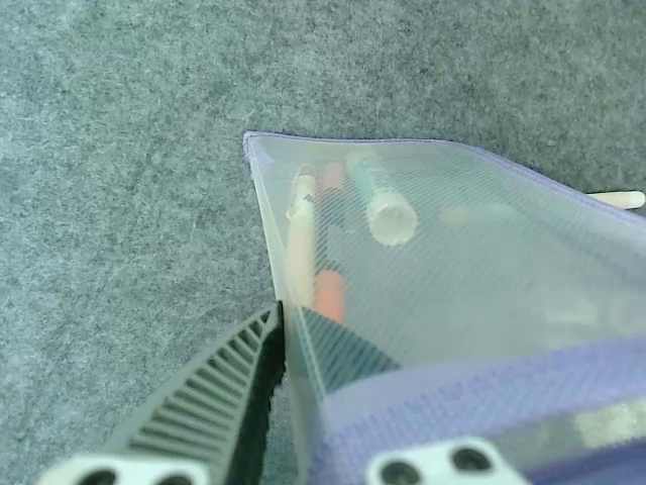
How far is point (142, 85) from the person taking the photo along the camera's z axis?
9.46 inches

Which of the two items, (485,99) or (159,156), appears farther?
(485,99)

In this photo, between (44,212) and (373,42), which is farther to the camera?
(373,42)

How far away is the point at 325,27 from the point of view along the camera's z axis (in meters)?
0.256

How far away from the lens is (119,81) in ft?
0.781

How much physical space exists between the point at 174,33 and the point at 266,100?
0.058m

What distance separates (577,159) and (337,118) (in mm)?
159

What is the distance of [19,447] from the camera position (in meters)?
0.244

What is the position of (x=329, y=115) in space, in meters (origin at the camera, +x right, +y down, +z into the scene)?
(0.005, -0.073, 0.260)

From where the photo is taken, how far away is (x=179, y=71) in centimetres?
24.3

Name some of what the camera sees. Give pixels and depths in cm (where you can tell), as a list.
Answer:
- orange pen [328, 293]
- green marker [378, 198]: 21.9 cm
- pouch [453, 263]

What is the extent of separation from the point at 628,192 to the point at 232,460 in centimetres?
31.1

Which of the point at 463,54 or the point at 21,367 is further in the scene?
the point at 463,54

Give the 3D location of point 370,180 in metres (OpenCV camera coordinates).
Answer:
(0.025, -0.031, 0.229)

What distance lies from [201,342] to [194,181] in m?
0.089

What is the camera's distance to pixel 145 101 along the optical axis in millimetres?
241

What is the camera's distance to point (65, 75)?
0.765ft

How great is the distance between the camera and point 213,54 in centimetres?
24.6
